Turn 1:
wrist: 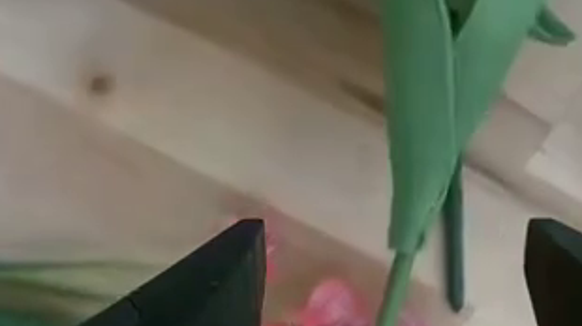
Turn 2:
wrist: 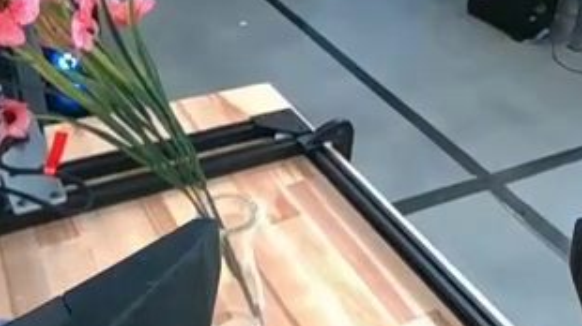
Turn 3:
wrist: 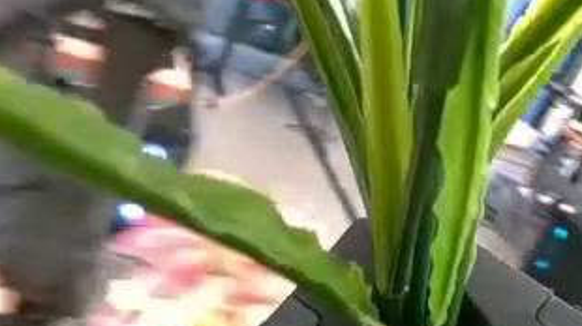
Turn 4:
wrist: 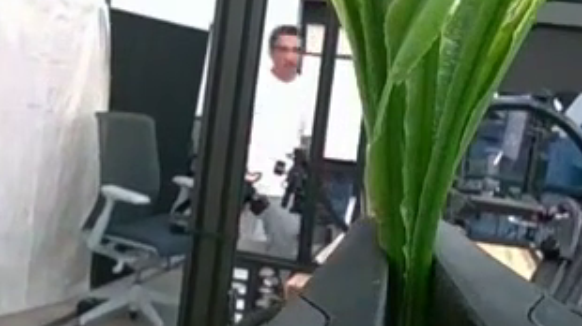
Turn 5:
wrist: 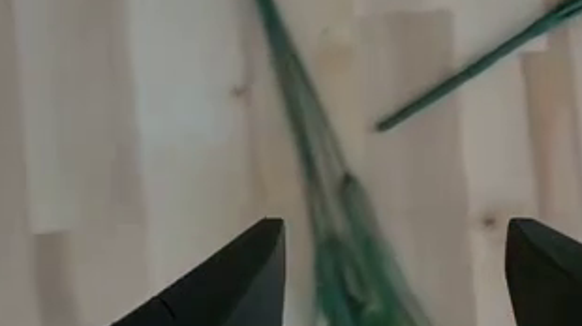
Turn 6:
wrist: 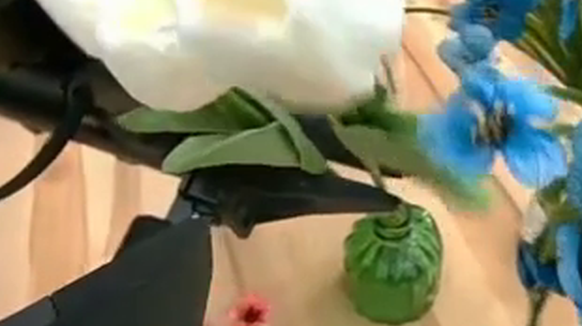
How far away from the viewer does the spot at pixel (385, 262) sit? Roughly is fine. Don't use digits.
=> three hundred sixty-five millimetres
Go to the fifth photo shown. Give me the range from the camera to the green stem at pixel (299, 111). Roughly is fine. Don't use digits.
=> two hundred fifty-four millimetres
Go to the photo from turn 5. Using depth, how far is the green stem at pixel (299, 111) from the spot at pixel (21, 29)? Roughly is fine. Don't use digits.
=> one hundred thirteen millimetres
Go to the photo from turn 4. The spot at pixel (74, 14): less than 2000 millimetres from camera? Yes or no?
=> no
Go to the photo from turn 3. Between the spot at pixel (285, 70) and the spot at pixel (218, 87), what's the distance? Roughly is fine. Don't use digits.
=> seven hundred three millimetres
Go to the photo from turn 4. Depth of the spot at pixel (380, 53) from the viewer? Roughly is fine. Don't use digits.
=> eighty-nine millimetres
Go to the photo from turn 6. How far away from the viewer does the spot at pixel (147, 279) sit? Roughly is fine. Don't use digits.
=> eighty-two millimetres
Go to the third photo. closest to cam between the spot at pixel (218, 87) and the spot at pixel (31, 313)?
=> the spot at pixel (31, 313)
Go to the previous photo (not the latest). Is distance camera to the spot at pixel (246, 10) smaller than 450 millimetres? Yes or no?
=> yes
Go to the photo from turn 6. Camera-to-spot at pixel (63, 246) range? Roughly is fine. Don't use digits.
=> four hundred seventy-nine millimetres
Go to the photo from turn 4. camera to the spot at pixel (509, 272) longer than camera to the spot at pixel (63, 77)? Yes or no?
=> no
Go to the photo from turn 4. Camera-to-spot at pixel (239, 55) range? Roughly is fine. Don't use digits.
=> five hundred forty-one millimetres
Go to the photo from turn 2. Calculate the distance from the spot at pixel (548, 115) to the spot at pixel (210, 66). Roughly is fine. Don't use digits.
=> one thousand four hundred sixty-eight millimetres
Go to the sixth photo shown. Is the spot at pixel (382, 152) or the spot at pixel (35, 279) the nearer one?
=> the spot at pixel (382, 152)
